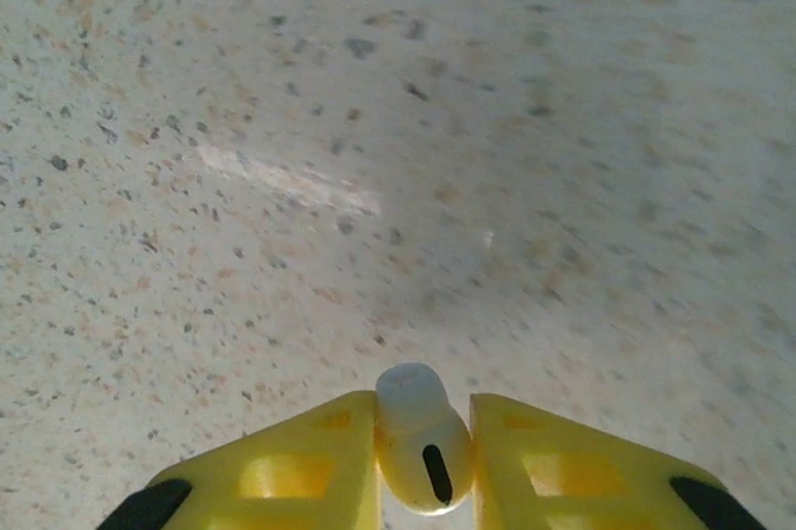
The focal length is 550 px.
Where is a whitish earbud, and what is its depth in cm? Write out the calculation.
Position in the image: (421, 435)
Edge pixels: (421, 362), (427, 514)
Span in pixels = sqrt((427 - 421)^2 + (514 - 362)^2) = 152 px
Actual span ≈ 2.4 cm
Distance from the camera = focal length * actual span / span in pixels = 550 * 2.4 / 152 = 8.7 cm
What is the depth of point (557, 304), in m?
0.11
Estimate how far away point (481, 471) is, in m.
0.08
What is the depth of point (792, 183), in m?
0.09
